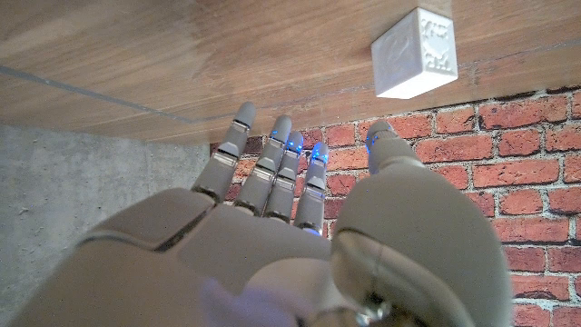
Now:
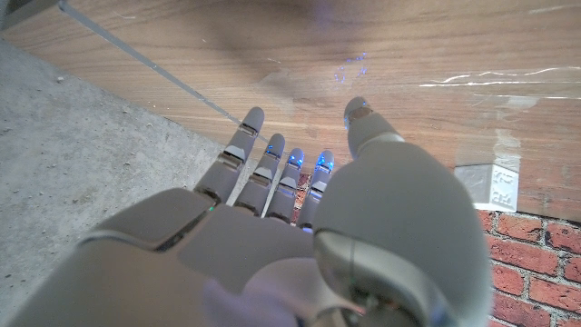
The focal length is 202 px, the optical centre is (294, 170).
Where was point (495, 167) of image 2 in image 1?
[421, 13]
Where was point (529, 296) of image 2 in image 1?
[474, 185]
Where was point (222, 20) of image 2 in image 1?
out of view
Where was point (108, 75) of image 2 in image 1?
out of view
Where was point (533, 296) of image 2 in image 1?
[477, 184]
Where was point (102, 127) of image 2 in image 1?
out of view
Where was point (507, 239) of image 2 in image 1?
[446, 137]
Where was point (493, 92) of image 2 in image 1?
out of view
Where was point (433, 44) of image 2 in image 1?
out of view
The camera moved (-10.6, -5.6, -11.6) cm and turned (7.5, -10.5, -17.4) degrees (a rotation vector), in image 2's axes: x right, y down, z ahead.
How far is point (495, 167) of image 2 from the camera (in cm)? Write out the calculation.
Match in image 1: (421, 13)
Lens distortion: small, but non-square pixels can throw off triangulation
Depth: about 27.8 cm
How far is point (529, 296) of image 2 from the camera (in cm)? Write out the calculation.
Match in image 1: (474, 185)
Lens distortion: small, but non-square pixels can throw off triangulation
Depth: about 53.0 cm
